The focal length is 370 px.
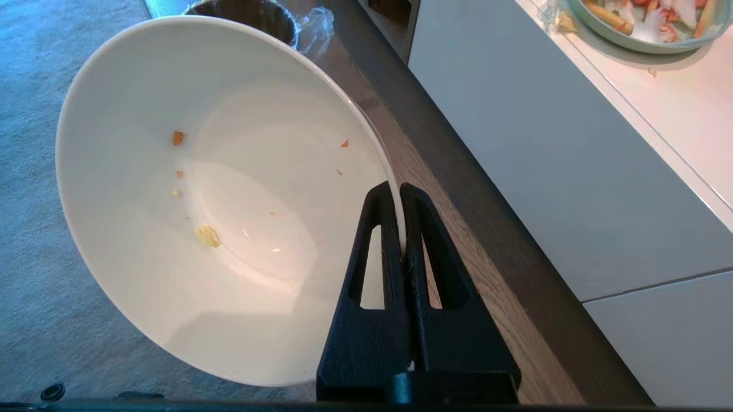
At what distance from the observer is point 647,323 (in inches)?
20.24

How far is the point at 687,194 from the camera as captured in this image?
15.21 inches

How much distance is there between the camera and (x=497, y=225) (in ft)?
2.59

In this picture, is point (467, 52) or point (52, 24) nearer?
point (467, 52)

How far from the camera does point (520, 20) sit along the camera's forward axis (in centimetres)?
47.6

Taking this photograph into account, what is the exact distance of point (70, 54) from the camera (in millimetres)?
902

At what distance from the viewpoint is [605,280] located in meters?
0.55

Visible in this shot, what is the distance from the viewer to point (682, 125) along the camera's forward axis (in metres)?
0.41

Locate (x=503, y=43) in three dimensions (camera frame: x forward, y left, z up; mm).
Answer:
(520, -192, 237)

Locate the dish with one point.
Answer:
[201, 201]

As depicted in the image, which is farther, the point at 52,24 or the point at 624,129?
the point at 52,24

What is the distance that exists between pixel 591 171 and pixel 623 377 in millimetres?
480

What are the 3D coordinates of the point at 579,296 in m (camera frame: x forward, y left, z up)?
(0.624, -0.361, -0.146)

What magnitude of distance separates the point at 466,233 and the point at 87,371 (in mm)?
749

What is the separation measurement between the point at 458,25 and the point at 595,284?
46.5 centimetres

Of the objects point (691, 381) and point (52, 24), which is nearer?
point (691, 381)

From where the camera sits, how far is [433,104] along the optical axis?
901mm

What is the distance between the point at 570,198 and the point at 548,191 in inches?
1.56
